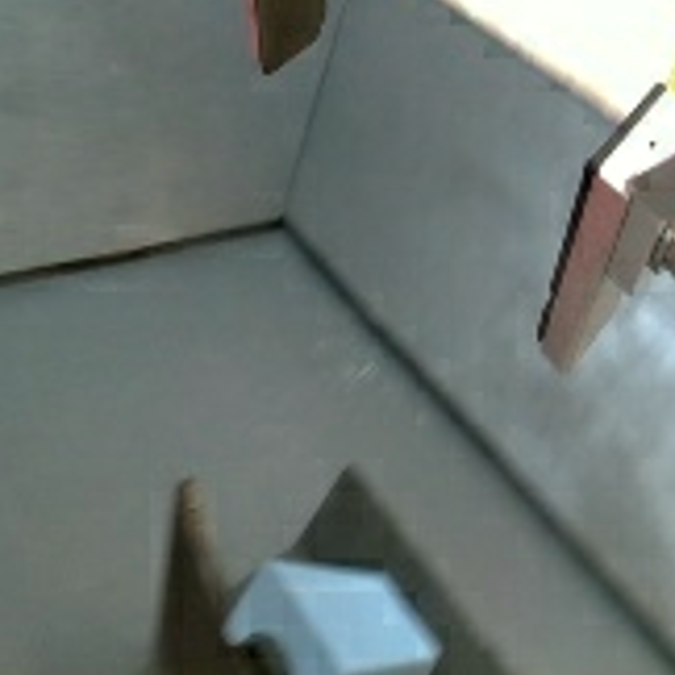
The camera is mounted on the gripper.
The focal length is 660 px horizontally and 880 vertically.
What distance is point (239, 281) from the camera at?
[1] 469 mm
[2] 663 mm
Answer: 1
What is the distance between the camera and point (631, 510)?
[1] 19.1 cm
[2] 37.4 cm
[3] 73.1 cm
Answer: 2
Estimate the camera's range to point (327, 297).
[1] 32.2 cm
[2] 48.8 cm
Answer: 2
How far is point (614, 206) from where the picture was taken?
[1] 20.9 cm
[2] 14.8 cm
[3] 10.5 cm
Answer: 3
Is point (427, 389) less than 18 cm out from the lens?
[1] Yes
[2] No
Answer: 2
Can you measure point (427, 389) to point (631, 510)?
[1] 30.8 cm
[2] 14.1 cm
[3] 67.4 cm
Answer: 2
